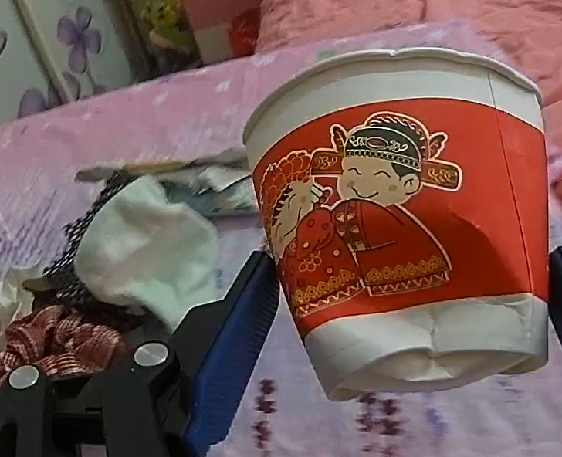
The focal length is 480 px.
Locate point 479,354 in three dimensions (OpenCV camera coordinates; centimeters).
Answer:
(3.8, 2.7, 8.8)

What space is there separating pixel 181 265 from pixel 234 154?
0.113 metres

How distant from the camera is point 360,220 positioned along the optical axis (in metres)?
0.100

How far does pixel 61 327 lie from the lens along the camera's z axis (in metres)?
0.230

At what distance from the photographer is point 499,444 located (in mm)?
172

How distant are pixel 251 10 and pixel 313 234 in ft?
6.501

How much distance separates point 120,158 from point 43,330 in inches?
8.83

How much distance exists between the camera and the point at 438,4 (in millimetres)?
1041

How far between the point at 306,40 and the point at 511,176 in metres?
1.098

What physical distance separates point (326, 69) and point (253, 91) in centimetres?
32.5

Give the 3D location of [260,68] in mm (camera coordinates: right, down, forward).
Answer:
(-25, -158, 462)

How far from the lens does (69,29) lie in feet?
5.583

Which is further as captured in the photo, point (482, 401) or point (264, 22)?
point (264, 22)

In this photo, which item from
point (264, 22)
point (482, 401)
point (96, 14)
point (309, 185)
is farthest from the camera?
point (96, 14)

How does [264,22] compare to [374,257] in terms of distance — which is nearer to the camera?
[374,257]

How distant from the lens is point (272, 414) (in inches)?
8.56

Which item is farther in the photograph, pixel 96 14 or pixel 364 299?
pixel 96 14

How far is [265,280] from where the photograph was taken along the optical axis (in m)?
0.112

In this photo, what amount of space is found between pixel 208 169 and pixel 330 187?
22.8 cm

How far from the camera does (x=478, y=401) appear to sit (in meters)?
0.188

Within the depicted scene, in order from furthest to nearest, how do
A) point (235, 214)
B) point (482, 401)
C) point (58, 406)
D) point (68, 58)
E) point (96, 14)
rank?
point (96, 14), point (68, 58), point (235, 214), point (482, 401), point (58, 406)

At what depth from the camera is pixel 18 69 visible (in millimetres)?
1422

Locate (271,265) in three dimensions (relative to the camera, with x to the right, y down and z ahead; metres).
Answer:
(-0.003, 0.009, 0.116)
